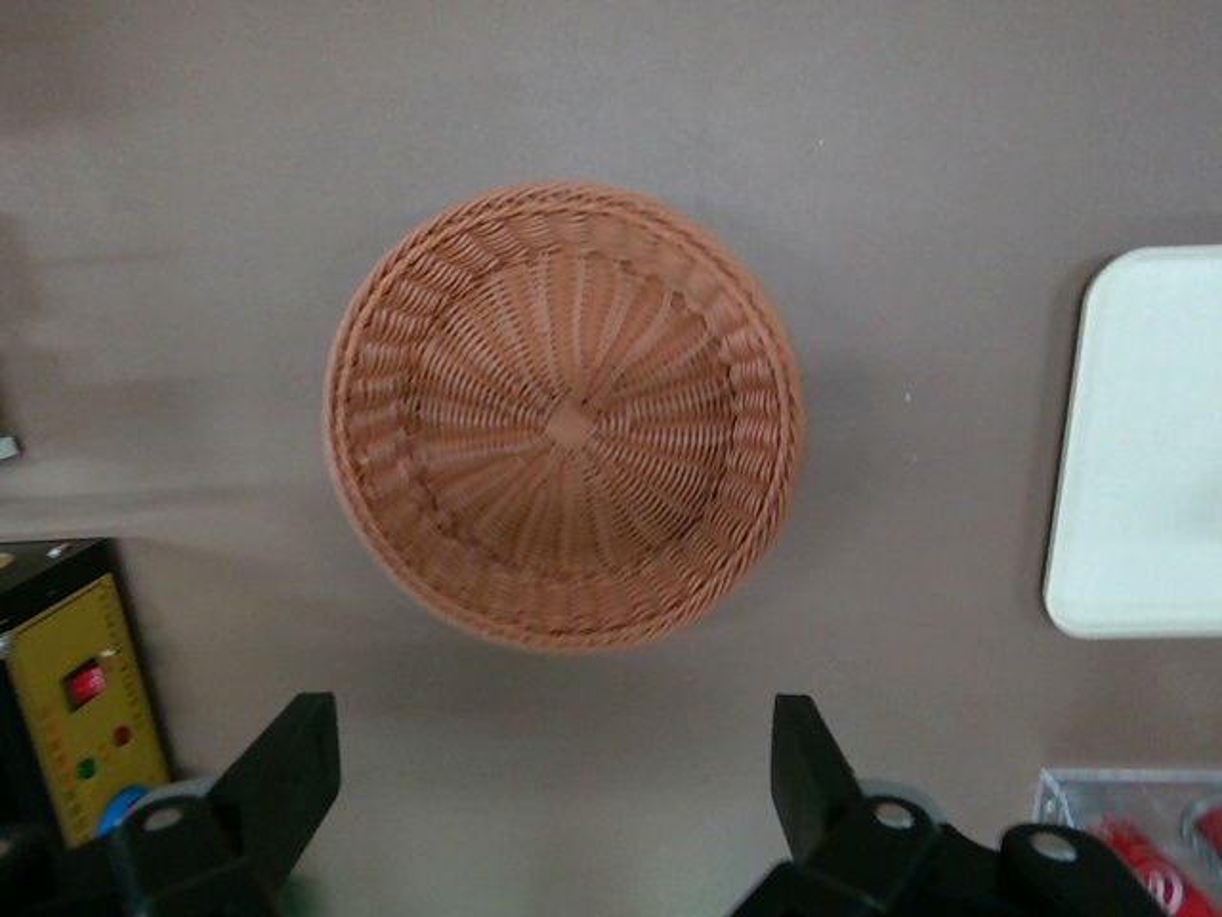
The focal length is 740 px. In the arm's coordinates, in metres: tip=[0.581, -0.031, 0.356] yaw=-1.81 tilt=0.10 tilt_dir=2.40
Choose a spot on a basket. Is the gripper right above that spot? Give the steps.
Basket: at (566, 400)
Spot straight below the gripper: (618, 419)
Offset right in the image ≈ -0.035 m
Offset up in the image ≈ 0.013 m
Image right, in the arm's axes = (cos(yaw), sin(yaw)) = (cos(-1.81), sin(-1.81)) = (-0.237, -0.972)
Image up, in the arm's axes = (-sin(yaw), cos(yaw)) = (0.972, -0.237)
Move = offset right × image right + offset up × image up = -0.035 × (-0.237, -0.972) + 0.013 × (0.972, -0.237) = (0.021, 0.031) m
Target = tip + move = (0.581, -0.031) + (0.021, 0.031) = (0.602, 0.000) m
Distance to move = √(0.021² + 0.031²) = 0.037 m
Lined up (within 0.02 m)? 0.037 ≥ 0.02, so no
